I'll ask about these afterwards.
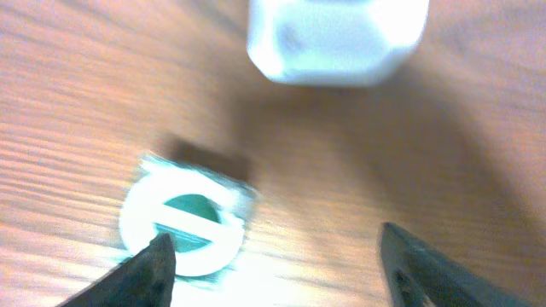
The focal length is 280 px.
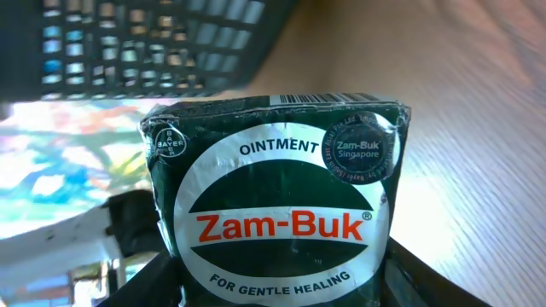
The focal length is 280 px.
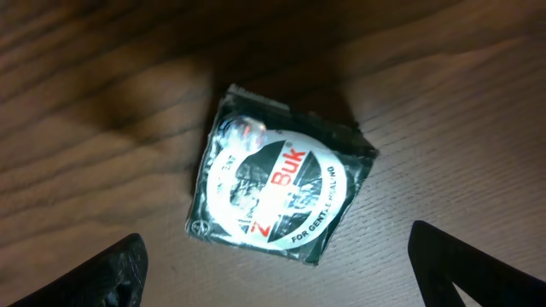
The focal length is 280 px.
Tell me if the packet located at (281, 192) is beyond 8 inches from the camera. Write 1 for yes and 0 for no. 0
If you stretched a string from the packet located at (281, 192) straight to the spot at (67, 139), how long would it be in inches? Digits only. 3.9
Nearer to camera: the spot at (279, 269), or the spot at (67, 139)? spot at (67, 139)
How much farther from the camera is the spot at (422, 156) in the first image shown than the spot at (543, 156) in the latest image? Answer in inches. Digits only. 2.4
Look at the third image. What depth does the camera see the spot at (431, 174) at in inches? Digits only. 5.5
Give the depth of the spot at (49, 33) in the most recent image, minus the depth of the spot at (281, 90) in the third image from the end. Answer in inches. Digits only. -3.6
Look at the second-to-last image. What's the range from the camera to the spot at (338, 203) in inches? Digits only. 2.6
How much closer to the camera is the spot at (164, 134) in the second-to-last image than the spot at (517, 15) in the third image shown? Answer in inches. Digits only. 1.8
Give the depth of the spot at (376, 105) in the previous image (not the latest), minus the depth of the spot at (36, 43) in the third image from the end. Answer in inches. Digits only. -4.6
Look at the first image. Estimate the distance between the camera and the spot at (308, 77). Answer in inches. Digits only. 7.8
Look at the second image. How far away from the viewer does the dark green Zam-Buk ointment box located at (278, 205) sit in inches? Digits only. 2.7
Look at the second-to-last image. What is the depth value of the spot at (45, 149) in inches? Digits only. 36.1
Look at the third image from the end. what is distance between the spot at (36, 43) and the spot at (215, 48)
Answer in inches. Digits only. 4.6
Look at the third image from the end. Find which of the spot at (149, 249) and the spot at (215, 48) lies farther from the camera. spot at (215, 48)
